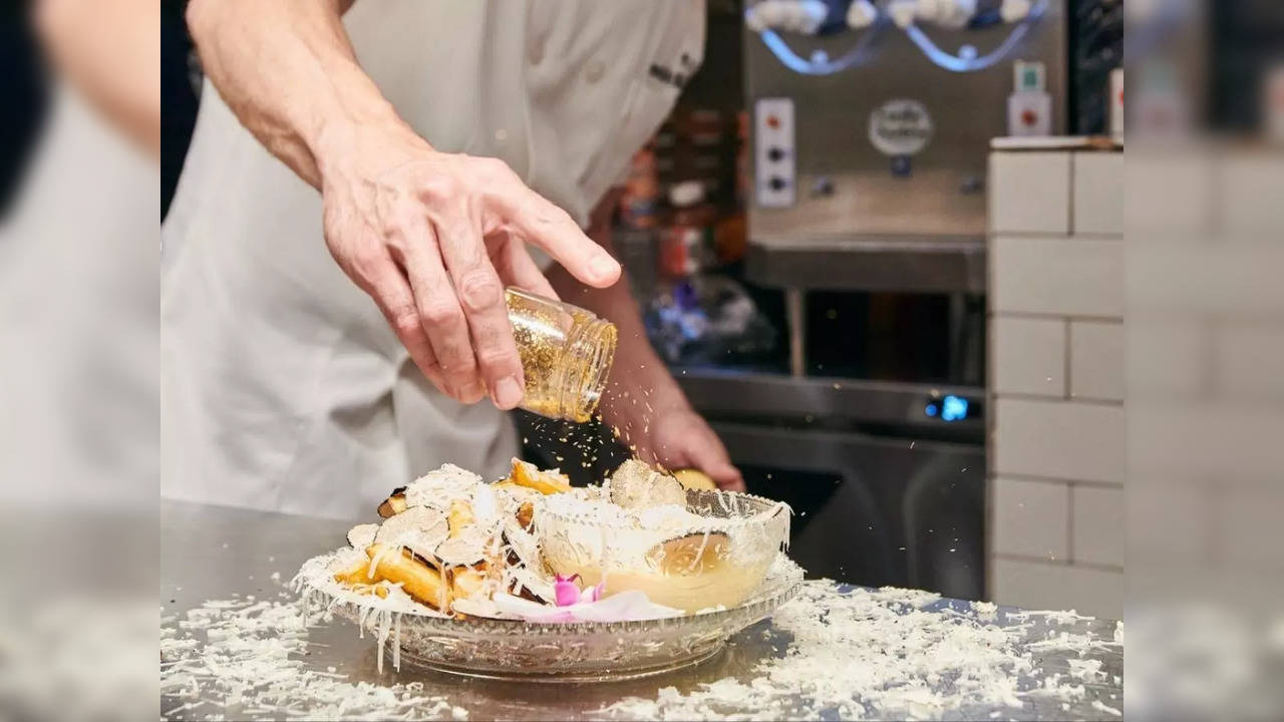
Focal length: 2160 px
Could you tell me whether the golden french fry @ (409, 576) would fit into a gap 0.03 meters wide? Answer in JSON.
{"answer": true}
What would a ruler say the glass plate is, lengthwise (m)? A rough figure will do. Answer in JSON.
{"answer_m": 0.3}
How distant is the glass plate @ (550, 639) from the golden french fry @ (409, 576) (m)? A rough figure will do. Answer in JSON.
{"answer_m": 0.1}
